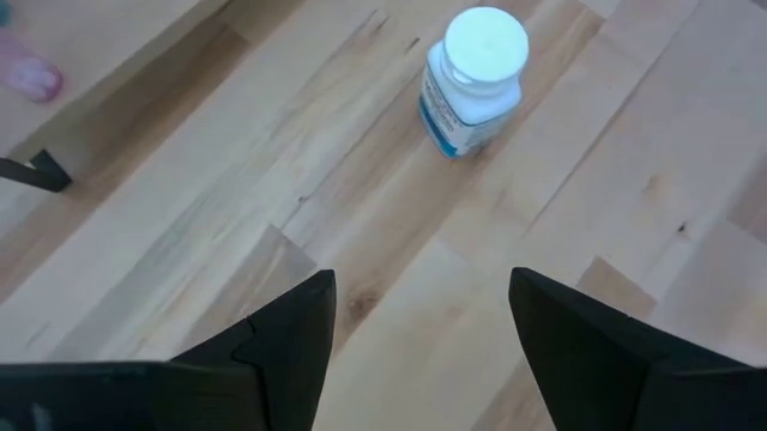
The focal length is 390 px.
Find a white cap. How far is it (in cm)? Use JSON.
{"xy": [485, 36], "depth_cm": 17.7}
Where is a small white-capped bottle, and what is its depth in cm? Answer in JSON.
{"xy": [477, 59], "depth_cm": 17.5}
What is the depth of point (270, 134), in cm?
25.5
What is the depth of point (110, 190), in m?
0.247
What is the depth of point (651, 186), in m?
0.252
